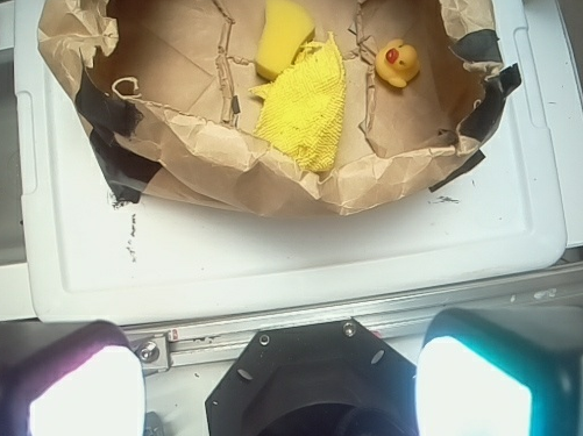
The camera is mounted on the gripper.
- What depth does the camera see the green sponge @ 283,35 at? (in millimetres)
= 269
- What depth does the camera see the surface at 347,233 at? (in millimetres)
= 288
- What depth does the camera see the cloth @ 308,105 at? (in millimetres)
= 248
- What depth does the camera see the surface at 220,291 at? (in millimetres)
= 282
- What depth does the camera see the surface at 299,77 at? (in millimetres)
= 248
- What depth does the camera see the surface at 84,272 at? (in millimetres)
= 279
